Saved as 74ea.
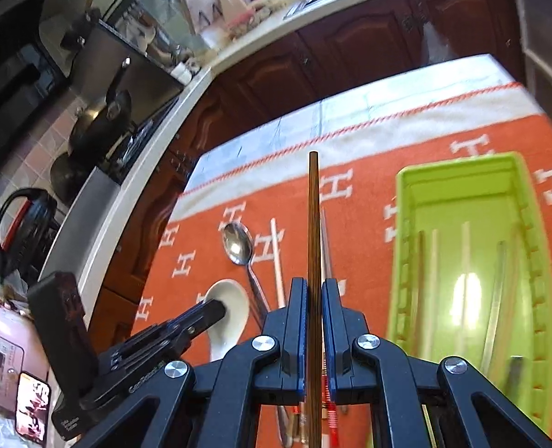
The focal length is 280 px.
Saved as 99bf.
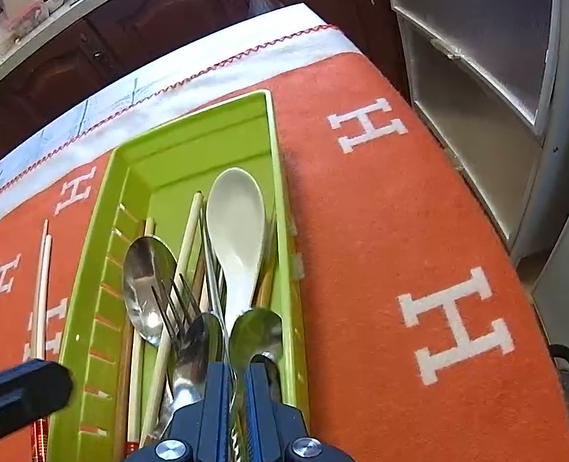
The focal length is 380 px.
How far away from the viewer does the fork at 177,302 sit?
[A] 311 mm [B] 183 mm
[B] 183 mm

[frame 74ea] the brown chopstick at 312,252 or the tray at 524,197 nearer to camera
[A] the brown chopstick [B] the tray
[A] the brown chopstick

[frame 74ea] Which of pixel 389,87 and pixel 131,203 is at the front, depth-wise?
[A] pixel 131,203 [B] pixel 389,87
[B] pixel 389,87

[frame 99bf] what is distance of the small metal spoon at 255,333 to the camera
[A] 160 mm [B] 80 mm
[A] 160 mm

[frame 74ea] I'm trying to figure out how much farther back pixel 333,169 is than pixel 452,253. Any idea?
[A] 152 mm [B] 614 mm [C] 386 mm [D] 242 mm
[A] 152 mm

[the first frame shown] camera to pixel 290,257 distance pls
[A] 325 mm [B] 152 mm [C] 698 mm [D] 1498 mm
[A] 325 mm

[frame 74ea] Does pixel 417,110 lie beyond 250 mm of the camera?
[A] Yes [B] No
[A] Yes

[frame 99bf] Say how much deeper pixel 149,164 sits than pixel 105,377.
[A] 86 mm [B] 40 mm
[A] 86 mm

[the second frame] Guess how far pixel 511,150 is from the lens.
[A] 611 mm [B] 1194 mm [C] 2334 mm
[A] 611 mm

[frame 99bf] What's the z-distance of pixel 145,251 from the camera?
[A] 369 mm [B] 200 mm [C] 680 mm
[B] 200 mm

